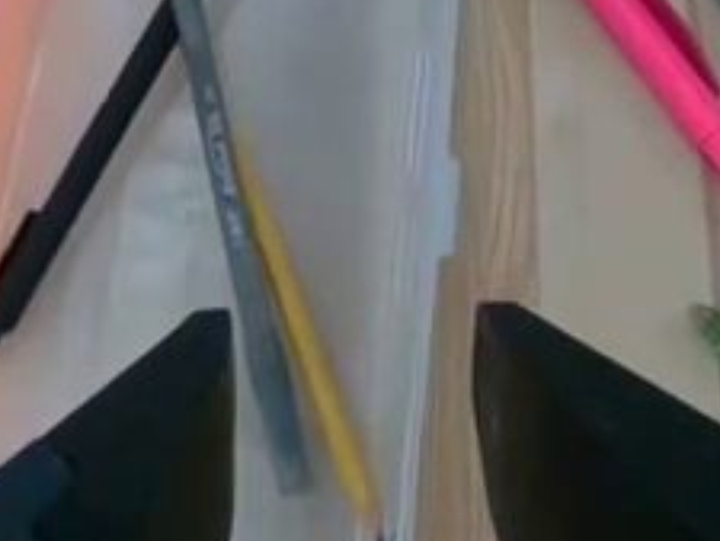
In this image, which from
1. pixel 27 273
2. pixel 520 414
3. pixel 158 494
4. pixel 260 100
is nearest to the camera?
pixel 158 494

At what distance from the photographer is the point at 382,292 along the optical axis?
0.917 ft

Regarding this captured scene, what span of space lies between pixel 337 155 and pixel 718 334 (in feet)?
0.36

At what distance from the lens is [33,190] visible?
0.29 m

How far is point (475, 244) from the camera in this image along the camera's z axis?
285mm

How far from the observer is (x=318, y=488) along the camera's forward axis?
10.49 inches

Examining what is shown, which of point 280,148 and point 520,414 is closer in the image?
point 520,414

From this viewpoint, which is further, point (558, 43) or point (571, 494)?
point (558, 43)

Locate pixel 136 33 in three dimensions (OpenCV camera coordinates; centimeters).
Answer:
(-6.8, -7.2, 30.6)

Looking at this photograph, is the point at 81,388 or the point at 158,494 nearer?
the point at 158,494

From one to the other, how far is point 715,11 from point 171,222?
0.542 ft

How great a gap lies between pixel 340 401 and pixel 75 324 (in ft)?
0.25

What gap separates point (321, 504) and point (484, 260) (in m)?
0.08

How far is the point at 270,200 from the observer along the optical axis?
290mm

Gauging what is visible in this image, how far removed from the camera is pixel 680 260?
27.9 centimetres

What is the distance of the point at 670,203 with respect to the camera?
0.28m

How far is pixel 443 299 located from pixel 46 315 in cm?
10.9

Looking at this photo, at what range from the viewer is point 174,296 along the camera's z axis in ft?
0.93

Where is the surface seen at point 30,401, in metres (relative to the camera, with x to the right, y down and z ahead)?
(-0.089, 0.035, 0.278)

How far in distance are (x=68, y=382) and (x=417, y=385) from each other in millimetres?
97

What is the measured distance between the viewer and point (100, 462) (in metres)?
0.07

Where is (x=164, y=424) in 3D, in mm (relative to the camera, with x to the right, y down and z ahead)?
(-15, 11, 78)

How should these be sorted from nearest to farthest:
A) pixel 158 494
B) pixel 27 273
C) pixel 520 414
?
pixel 158 494 < pixel 520 414 < pixel 27 273
